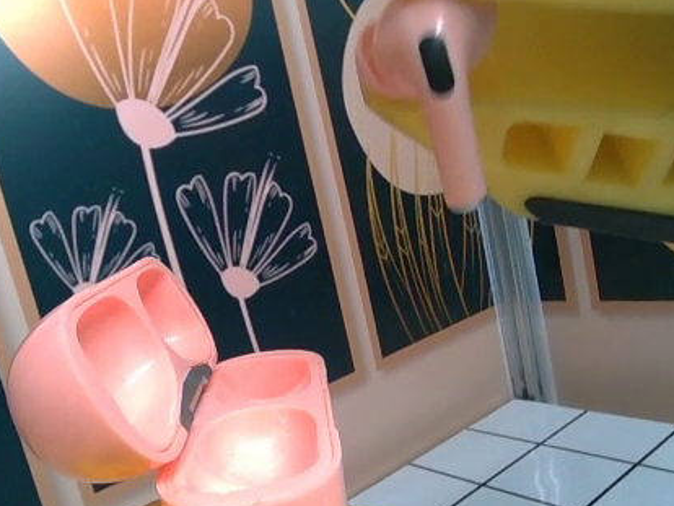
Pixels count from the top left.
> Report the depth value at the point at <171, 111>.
586 mm
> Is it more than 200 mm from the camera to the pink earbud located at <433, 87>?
no
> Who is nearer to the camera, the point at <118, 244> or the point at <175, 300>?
the point at <175, 300>
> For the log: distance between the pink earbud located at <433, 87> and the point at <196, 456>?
55 mm
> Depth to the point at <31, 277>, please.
495 mm
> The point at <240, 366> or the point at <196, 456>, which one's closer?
the point at <196, 456>
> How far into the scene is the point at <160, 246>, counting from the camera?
571 mm
